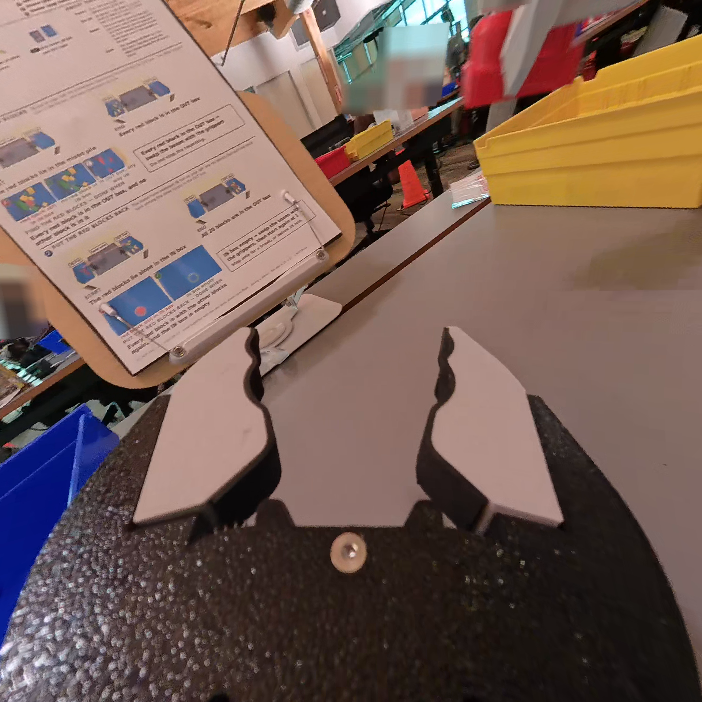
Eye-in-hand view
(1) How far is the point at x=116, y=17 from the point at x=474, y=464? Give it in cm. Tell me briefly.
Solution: The distance from the point at x=116, y=17 to the point at x=474, y=464 is 56.4cm.
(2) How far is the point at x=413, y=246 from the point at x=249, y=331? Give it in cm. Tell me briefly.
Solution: The distance from the point at x=413, y=246 to the point at x=249, y=331 is 46.9cm.
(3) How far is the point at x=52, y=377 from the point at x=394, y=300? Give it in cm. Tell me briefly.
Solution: The distance from the point at x=52, y=377 to the point at x=394, y=300 is 159.7cm.
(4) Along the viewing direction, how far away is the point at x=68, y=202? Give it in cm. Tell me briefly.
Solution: In camera coordinates, the point at x=68, y=202 has a depth of 30.2cm.
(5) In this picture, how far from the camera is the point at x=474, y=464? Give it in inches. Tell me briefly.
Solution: The distance between the lens and the point at x=474, y=464 is 2.6in.
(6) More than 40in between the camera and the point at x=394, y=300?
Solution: No.
